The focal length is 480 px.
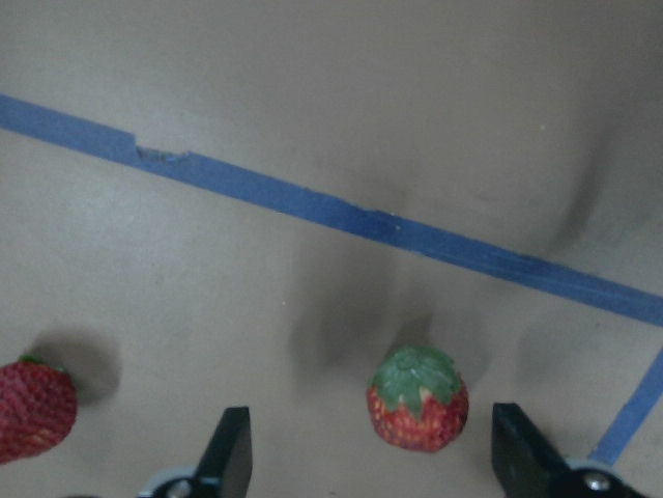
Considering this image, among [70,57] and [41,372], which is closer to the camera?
[70,57]

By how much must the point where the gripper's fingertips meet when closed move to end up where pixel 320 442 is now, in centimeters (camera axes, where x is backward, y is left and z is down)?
(-1.9, 1.7, 1.4)

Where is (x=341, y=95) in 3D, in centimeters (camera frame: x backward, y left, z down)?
(-13.8, -0.2, -4.4)

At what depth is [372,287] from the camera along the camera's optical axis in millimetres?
158

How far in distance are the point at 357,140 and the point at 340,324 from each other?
0.06 metres

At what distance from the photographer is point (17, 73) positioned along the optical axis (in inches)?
5.38

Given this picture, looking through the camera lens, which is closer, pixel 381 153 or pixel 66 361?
pixel 381 153

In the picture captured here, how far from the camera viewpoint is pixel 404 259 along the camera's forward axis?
15.4 cm

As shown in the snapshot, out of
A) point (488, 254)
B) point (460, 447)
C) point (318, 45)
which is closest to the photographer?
point (318, 45)

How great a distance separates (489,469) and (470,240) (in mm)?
93

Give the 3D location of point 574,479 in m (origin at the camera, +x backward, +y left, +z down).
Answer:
(-0.106, -0.054, 0.051)

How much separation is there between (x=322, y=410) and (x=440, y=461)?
50 millimetres

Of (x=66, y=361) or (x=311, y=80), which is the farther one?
(x=66, y=361)

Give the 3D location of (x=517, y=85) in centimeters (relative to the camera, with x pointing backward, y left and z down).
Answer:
(-13.6, -5.2, -4.7)

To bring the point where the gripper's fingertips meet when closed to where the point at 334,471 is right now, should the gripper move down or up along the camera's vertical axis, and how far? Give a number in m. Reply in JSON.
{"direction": "down", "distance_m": 0.027}

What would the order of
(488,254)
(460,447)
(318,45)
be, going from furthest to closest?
(460,447)
(488,254)
(318,45)

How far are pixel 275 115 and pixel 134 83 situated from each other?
4.1 centimetres

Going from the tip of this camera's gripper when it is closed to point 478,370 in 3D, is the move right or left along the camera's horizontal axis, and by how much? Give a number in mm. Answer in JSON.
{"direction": "right", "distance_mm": 39}

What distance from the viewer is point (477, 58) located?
13.4 centimetres

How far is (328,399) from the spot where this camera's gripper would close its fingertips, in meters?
0.02

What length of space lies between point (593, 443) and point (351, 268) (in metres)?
0.11

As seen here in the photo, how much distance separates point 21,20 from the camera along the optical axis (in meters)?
0.13

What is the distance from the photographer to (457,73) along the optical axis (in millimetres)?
135

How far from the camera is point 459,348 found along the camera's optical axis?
6.50 inches

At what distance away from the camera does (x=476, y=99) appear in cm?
13.7

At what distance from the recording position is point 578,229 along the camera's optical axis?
0.15 metres

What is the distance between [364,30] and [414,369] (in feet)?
0.32
